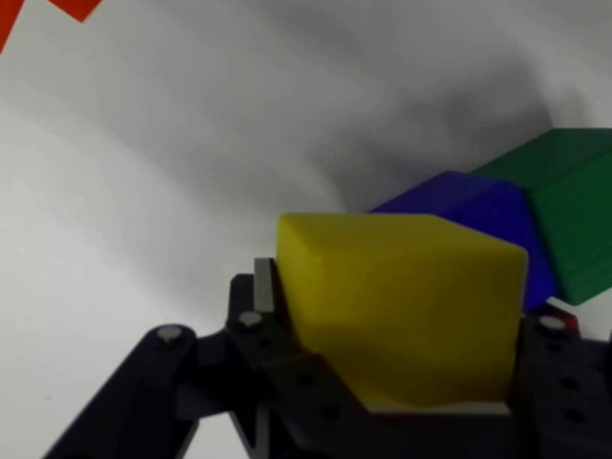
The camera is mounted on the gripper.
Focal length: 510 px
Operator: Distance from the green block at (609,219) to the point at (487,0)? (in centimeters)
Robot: 10.2
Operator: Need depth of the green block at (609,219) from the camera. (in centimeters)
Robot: 19.5
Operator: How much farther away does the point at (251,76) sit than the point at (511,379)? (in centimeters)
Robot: 8.0
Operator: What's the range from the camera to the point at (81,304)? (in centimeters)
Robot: 20.8
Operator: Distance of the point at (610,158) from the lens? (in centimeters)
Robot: 19.1
